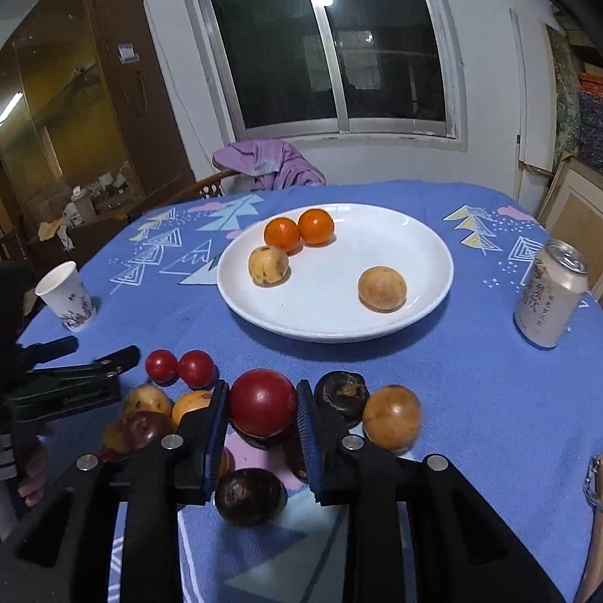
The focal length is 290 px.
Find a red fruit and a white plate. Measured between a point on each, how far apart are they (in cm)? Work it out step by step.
Red fruit: pixel (262, 396), depth ≈ 11.2 cm
White plate: pixel (317, 304), depth ≈ 27.7 cm
Offset across the image ≈ 6.9 cm
Depth offset = 27.7 − 11.2 = 16.5 cm
Distance = √(offset across the image² + depth offset²) = √(6.9² + 16.5²) = 17.9 cm
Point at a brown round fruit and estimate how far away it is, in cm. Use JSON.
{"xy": [391, 415], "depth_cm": 14.9}
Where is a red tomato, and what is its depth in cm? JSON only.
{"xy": [162, 365], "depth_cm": 24.0}
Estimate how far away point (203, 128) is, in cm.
119.3
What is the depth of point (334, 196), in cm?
47.0
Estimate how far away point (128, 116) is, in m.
0.874
